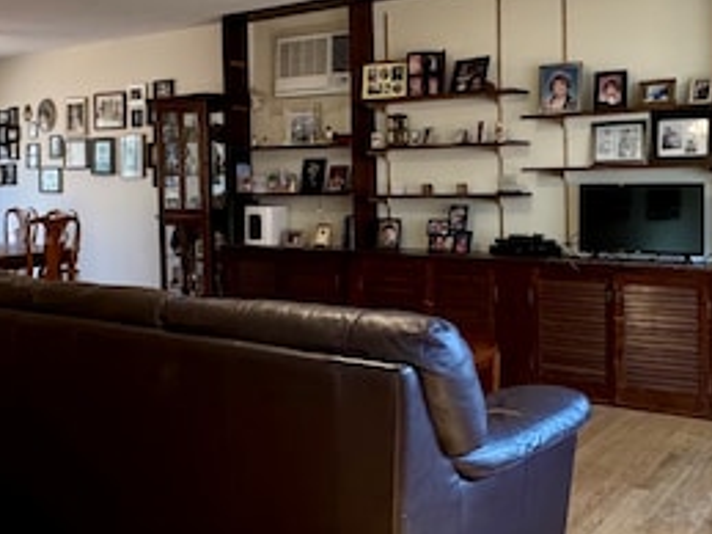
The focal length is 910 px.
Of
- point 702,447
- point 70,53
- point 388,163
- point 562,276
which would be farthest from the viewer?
point 70,53

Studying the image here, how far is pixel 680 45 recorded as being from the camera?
4.73 m

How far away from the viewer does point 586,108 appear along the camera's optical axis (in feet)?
16.3

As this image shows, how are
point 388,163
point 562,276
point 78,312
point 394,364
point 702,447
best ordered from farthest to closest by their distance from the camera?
1. point 388,163
2. point 562,276
3. point 702,447
4. point 78,312
5. point 394,364

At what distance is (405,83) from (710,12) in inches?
70.3

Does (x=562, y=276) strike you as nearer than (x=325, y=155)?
Yes

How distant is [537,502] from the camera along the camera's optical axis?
94.9 inches

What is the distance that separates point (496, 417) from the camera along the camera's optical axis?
236cm

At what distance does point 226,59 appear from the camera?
6504 mm

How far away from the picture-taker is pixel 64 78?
25.8 feet

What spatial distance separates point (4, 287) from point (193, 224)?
3.88 meters

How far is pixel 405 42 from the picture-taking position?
5.72 metres

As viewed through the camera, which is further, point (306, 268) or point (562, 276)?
point (306, 268)

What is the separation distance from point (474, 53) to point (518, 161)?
0.71 meters

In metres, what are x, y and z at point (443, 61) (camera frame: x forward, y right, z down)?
(5.51, 0.53, -1.25)

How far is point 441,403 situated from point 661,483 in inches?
80.9

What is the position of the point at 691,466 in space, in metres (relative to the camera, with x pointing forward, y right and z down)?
(3.86, 1.39, 0.82)

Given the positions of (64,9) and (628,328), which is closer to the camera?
(628,328)

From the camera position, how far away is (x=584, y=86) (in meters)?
5.01

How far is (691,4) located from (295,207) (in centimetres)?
293

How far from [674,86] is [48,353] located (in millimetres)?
3517

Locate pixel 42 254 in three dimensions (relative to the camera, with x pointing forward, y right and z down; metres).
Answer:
(6.20, -2.14, -0.09)

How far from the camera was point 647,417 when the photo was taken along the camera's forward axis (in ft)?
15.1
